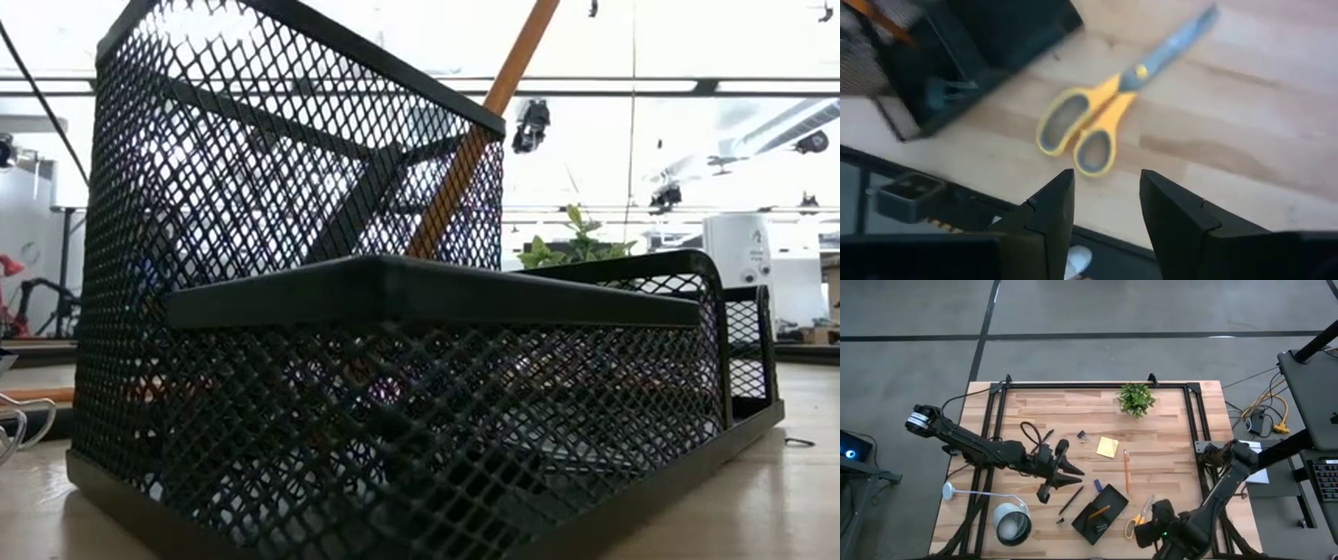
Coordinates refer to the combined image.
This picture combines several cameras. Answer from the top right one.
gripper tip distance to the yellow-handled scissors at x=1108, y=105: 132 millimetres
